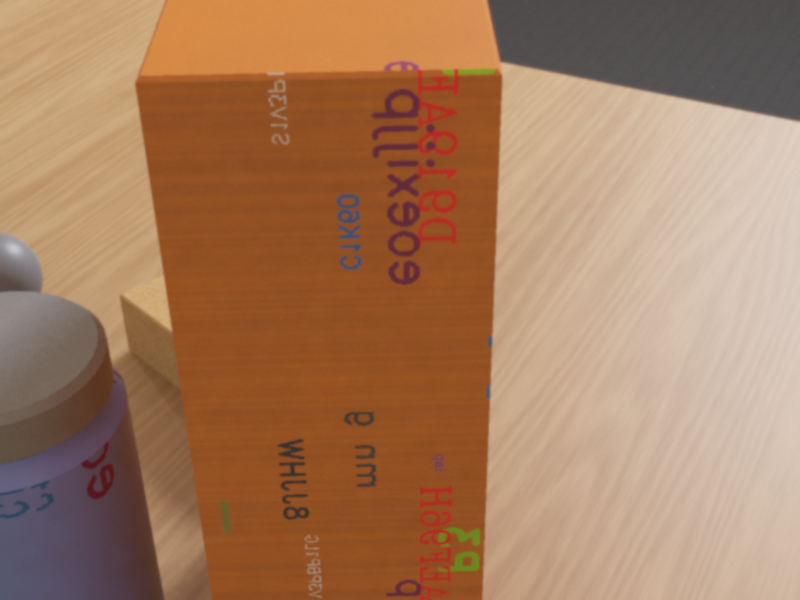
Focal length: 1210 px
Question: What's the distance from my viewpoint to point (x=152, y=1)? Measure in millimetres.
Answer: 821

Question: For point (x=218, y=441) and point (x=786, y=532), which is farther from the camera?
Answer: point (x=786, y=532)

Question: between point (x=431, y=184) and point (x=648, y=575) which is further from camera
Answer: point (x=648, y=575)

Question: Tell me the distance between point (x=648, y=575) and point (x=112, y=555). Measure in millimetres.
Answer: 178

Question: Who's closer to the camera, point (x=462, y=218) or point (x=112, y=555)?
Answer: point (x=462, y=218)

